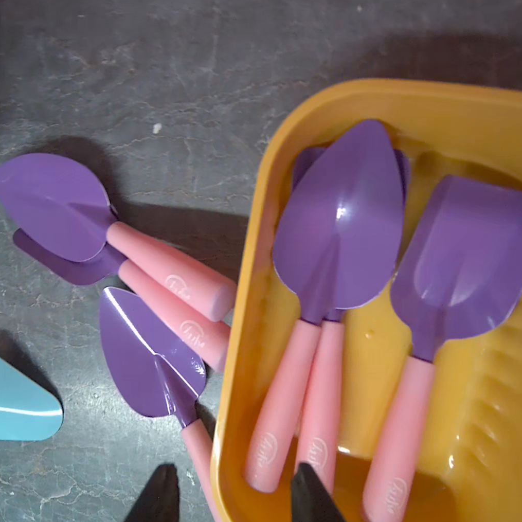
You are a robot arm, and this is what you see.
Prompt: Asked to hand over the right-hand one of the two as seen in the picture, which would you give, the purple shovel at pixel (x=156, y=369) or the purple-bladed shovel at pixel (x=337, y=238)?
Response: the purple-bladed shovel

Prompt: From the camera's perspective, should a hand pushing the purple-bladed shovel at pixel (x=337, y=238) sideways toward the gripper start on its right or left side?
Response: right

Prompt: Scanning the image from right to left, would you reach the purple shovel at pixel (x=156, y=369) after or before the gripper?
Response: after

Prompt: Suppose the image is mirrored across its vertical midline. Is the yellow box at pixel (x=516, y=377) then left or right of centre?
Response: left

